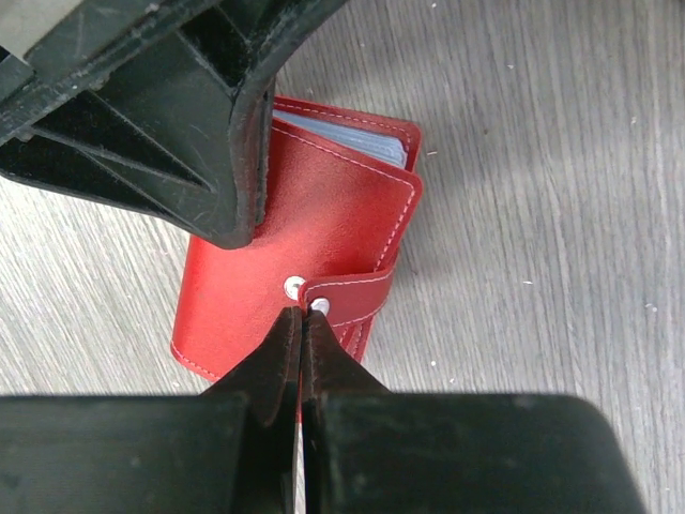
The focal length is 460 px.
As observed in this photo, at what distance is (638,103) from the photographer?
16.2cm

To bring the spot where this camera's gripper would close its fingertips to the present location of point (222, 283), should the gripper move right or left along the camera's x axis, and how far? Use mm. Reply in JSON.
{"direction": "left", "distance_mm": 30}

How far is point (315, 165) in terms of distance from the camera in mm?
147

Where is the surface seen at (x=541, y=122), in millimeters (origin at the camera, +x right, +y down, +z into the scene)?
(68, -47, 166)

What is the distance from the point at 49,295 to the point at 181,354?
0.077 metres

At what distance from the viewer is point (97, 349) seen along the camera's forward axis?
0.211 m

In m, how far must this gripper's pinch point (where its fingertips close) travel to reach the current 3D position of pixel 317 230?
0.029

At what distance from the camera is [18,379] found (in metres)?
0.221

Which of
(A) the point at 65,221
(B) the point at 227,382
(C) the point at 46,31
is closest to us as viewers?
(C) the point at 46,31

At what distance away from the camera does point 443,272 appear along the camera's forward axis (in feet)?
0.613

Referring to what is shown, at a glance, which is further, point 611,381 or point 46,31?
point 611,381

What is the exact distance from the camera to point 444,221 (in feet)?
0.589

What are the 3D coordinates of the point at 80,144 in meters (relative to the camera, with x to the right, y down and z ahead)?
(-0.055, -0.024, 0.093)

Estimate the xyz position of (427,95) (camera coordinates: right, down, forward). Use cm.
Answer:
(2.9, -5.6, 16.5)

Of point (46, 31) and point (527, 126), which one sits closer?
point (46, 31)

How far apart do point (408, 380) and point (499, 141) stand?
0.346 ft

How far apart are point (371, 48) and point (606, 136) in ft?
0.283

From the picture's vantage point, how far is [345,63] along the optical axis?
0.162 m

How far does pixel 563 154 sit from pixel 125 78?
14.5cm

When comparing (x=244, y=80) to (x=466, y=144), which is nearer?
(x=244, y=80)

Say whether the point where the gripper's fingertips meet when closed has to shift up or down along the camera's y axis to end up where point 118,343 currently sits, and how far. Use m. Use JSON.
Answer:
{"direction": "down", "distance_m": 0.021}

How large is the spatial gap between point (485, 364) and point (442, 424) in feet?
0.585

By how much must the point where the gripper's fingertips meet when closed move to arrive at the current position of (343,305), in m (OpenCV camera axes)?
(0.014, -0.004, 0.003)

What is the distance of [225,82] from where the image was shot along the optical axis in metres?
0.075

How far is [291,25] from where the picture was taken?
0.061 m

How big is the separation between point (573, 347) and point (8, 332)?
25.7cm

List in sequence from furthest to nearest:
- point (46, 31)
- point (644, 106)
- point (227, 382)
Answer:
point (644, 106)
point (227, 382)
point (46, 31)
